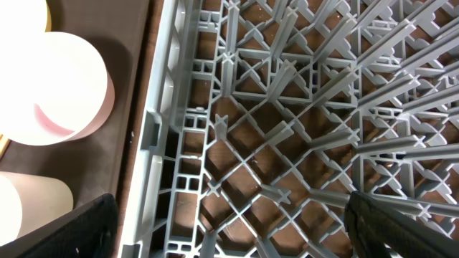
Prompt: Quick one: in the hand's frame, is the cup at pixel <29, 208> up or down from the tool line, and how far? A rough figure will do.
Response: The gripper should go 6 centimetres down.

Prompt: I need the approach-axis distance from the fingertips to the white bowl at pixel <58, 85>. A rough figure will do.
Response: Close to 19 centimetres.

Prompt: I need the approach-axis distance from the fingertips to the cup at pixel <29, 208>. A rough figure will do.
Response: Close to 7 centimetres.

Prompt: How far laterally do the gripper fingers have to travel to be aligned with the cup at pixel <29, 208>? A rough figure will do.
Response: My estimate is 16 centimetres to the left.

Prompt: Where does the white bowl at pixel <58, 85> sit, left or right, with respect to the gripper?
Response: Should be left.

